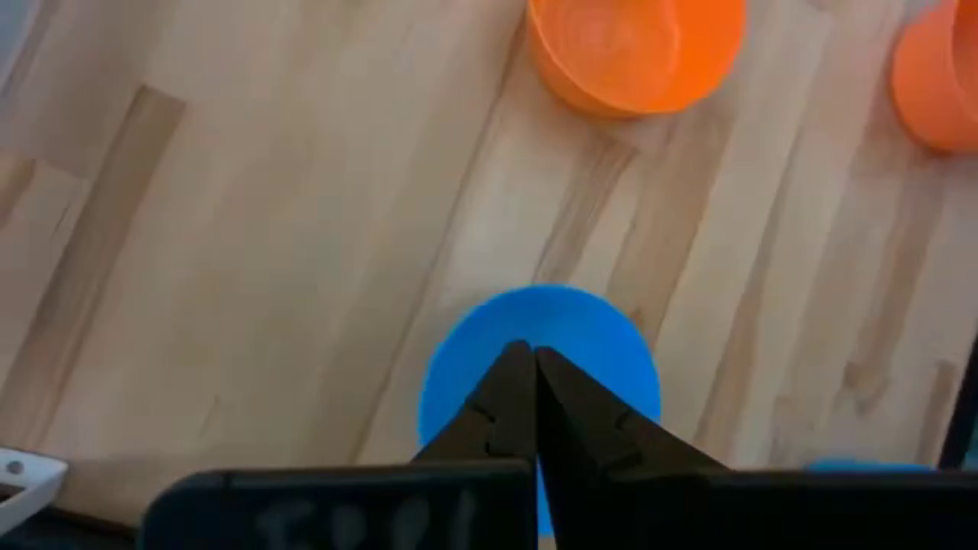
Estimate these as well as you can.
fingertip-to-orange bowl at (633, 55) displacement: Right: 7 centimeters, up: 8 centimeters, forward: 22 centimeters.
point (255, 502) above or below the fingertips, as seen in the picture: Below.
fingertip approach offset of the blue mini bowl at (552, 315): 13 centimeters.
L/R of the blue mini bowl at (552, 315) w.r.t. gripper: Right.
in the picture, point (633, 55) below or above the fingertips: Above.
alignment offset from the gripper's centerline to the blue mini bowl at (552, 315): Right: 2 centimeters, down: 4 centimeters.
